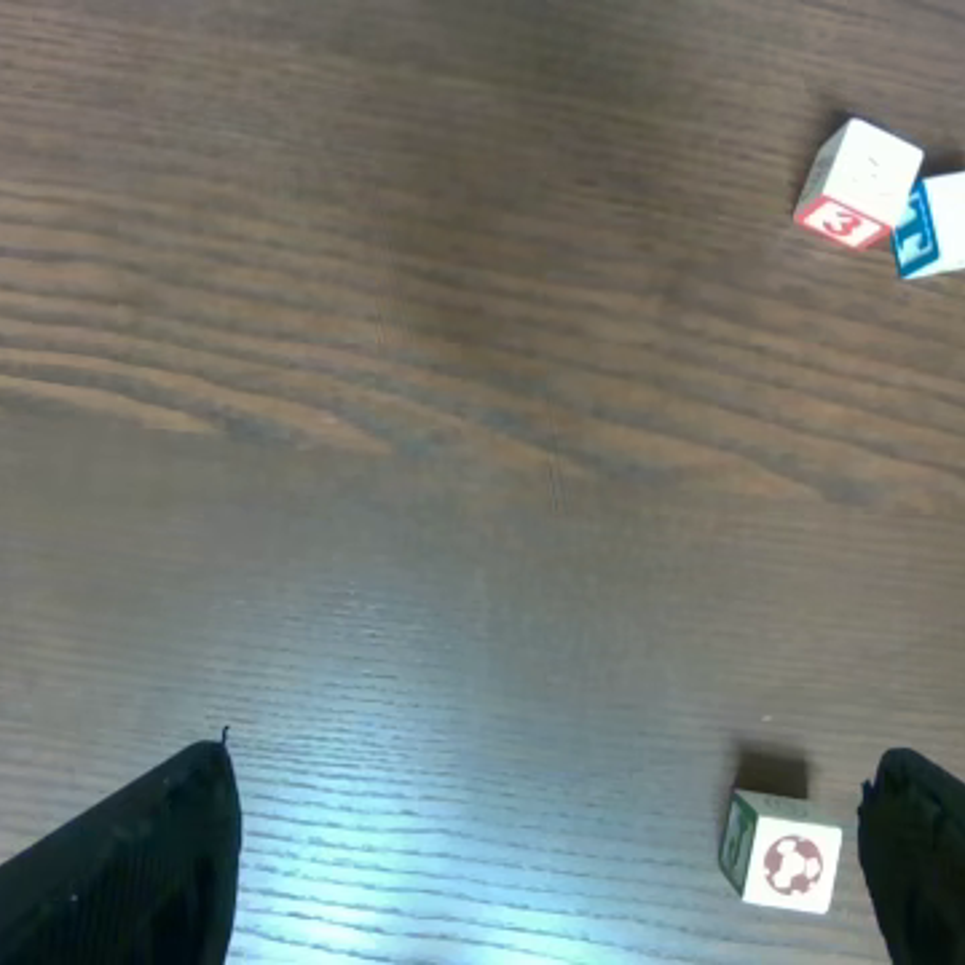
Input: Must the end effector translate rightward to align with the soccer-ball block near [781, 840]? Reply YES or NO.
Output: YES
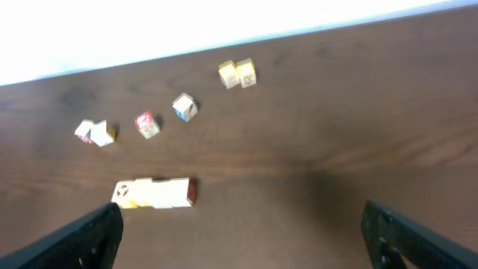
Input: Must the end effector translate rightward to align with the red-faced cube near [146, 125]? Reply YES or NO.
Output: NO
